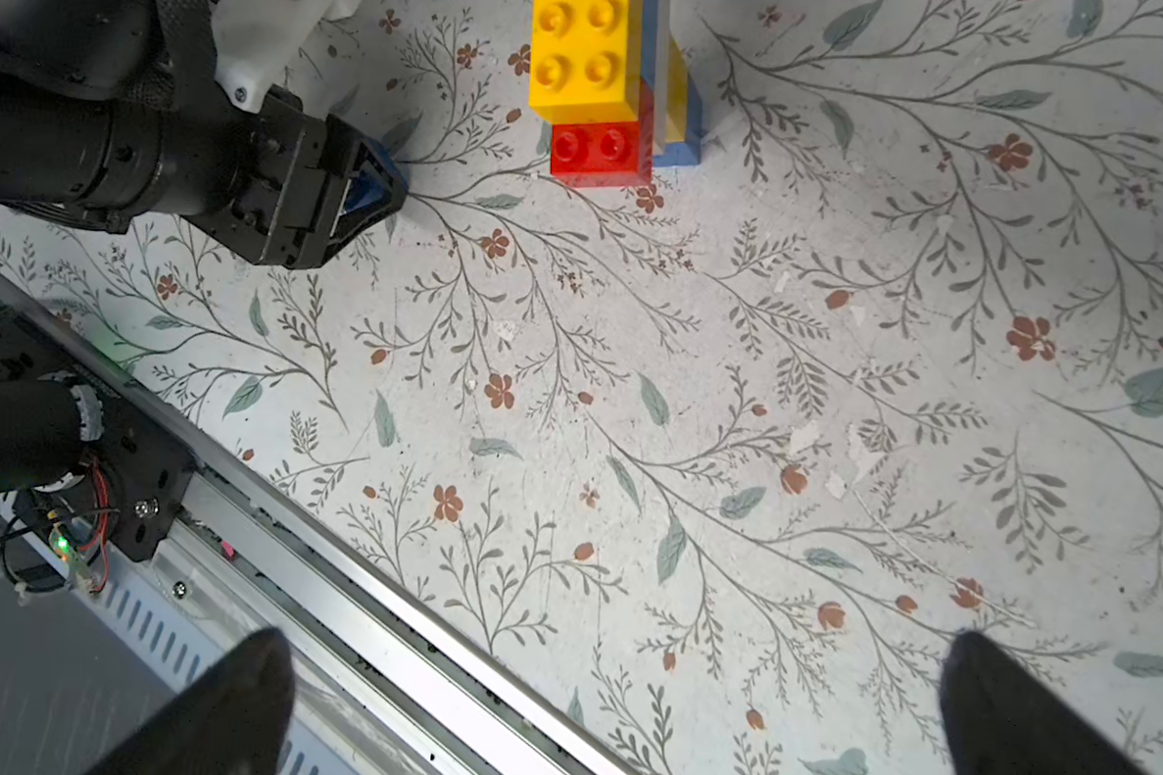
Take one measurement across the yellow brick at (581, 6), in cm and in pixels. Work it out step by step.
Actual size ~ 3.4 cm
Edge pixels: (533, 5), (643, 9)
Size in the image = sqrt((643 - 533)**2 + (9 - 5)**2) = 110 px
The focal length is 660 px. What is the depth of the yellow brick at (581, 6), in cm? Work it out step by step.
Depth = focal length * actual size / size in the image = 660 * 3.4 / 110 = 20.4 cm
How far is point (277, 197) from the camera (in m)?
0.282
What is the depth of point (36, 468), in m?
0.385
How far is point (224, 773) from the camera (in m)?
0.080
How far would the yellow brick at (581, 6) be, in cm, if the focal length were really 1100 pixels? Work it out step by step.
Depth = focal length * actual size / size in the image = 1100 * 3.4 / 110 = 34.0 cm
